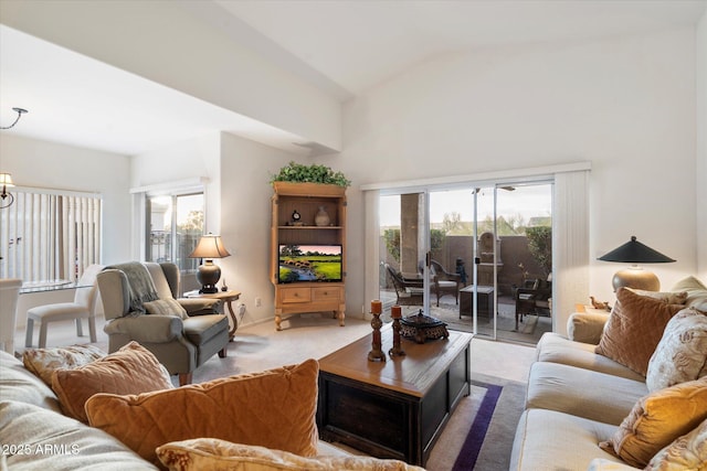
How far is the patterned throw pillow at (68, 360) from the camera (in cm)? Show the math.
Edge pixels: (21, 360), (106, 354)
Real size ≈ 25.9 cm
Size in the image = √((106 - 21)² + (360 - 354)²) = 85 px
Focal length ≈ 320 px
Depth = focal length · real size / size in the image = 320 · 25.9 / 85 = 97.5 cm
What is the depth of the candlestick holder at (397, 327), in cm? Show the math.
Edge pixels: (393, 305), (397, 356)
Real size ≈ 33.8 cm
Size in the image = √((397 - 393)² + (356 - 305)²) = 51 px
Depth = focal length · real size / size in the image = 320 · 33.8 / 51 = 212.1 cm
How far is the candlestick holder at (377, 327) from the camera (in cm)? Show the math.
Edge pixels: (376, 299), (376, 361)
Real size ≈ 39.6 cm
Size in the image = 361 - 299 = 62 px
Depth = focal length · real size / size in the image = 320 · 39.6 / 62 = 204.4 cm
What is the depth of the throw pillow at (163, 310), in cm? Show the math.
Edge pixels: (143, 304), (186, 311)
Real size ≈ 37.6 cm
Size in the image = √((186 - 143)² + (311 - 304)²) = 44 px
Depth = focal length · real size / size in the image = 320 · 37.6 / 44 = 273.5 cm
